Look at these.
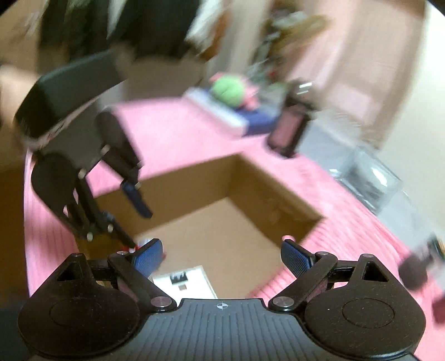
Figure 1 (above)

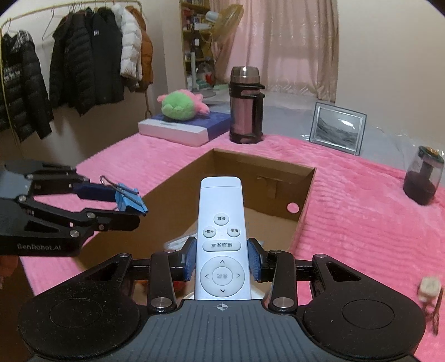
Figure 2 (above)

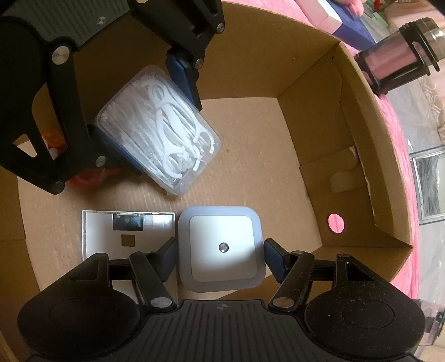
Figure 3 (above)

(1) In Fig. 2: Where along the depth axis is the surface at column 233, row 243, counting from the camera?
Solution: 137 millimetres
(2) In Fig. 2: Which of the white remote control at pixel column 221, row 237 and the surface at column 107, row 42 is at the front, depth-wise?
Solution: the white remote control at pixel column 221, row 237
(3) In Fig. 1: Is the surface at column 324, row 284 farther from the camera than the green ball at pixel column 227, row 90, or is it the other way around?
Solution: the green ball at pixel column 227, row 90
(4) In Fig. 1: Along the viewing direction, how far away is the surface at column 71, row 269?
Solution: 67 millimetres
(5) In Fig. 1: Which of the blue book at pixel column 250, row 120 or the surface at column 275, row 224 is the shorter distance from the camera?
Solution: the surface at column 275, row 224
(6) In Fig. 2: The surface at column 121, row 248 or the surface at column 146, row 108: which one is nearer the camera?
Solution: the surface at column 121, row 248
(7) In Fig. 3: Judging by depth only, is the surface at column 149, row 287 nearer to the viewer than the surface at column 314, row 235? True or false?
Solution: true
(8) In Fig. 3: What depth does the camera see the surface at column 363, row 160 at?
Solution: 137 millimetres
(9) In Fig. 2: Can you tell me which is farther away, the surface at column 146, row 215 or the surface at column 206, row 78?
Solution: the surface at column 206, row 78
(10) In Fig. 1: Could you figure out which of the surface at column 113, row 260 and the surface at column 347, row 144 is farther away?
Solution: the surface at column 347, row 144
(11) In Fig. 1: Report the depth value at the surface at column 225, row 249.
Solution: 364 millimetres
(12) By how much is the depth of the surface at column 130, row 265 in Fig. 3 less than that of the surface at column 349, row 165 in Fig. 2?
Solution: 478 millimetres
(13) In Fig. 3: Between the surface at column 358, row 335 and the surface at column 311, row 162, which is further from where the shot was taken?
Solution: the surface at column 311, row 162
